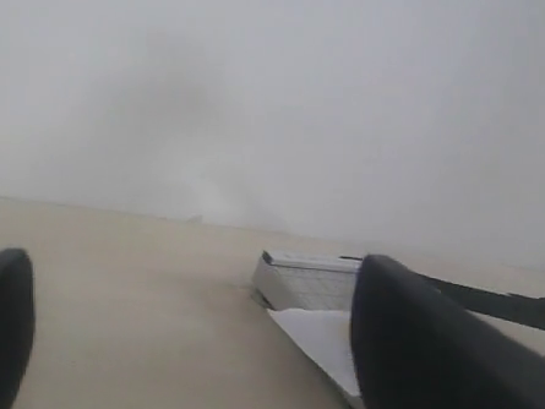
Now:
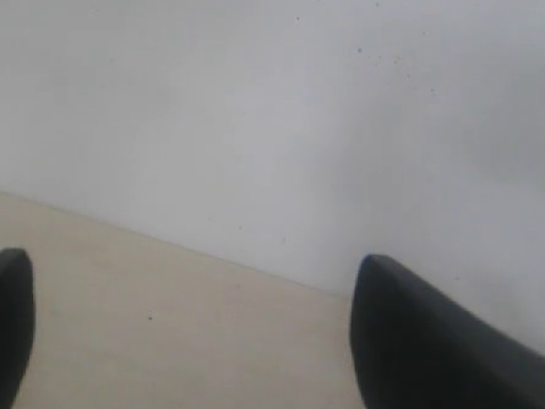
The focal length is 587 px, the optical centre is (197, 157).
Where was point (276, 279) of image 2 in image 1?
[29, 203]
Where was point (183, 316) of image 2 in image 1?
out of view
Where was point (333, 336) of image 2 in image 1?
[90, 247]
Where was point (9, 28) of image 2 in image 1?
out of view
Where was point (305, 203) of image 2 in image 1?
[50, 121]
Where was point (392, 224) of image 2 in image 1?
[138, 132]
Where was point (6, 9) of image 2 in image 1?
out of view
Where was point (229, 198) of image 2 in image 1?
out of view
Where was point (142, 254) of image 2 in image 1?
out of view
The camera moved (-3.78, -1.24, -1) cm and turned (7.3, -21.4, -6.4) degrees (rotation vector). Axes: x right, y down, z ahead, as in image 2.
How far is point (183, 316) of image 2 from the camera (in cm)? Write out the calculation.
Match in image 1: out of view, so can't triangulate
Depth by eye ~ 57.4 cm
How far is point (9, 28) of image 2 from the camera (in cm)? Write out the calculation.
Match in image 1: out of view, so can't triangulate
Depth by eye ~ 64.0 cm
